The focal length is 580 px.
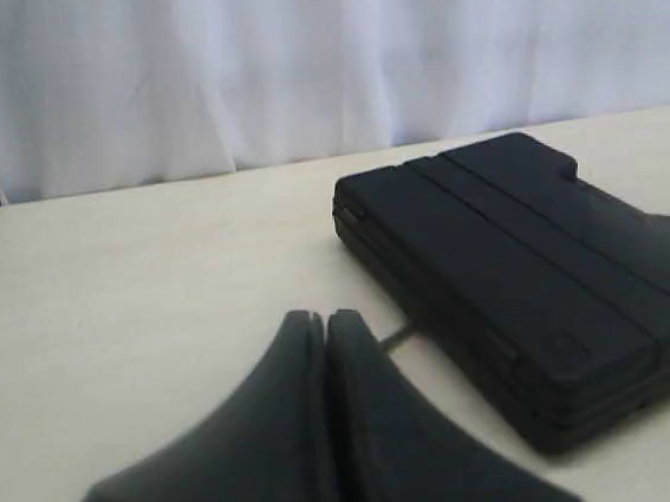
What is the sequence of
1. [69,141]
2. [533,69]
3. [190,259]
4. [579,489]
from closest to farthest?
[579,489]
[190,259]
[69,141]
[533,69]

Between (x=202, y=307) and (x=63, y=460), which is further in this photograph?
(x=202, y=307)

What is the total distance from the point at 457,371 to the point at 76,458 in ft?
0.791

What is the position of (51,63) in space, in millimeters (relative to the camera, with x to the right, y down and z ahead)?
(-280, -186, 569)

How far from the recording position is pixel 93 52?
0.571m

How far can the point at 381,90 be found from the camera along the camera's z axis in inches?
26.66

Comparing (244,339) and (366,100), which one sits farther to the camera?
(366,100)

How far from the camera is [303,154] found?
27.17 inches

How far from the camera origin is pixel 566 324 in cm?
34.0

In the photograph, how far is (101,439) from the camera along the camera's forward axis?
36.1 cm

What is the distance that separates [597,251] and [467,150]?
177 millimetres

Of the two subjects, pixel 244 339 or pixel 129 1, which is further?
pixel 129 1

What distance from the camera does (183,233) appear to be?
1.851 ft

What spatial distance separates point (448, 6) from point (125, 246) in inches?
17.04

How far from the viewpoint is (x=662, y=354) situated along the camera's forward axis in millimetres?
331

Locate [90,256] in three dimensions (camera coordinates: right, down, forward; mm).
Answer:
(-226, 5, 539)

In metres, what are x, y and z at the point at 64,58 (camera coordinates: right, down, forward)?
(-0.267, -0.190, 0.568)

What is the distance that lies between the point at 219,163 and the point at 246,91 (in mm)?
88

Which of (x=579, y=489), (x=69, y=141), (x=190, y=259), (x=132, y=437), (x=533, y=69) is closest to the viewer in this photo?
(x=579, y=489)

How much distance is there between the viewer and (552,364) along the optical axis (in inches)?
12.49

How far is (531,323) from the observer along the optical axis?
0.342 metres

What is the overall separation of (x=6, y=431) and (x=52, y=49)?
14.60 inches

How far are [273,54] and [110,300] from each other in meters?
0.314
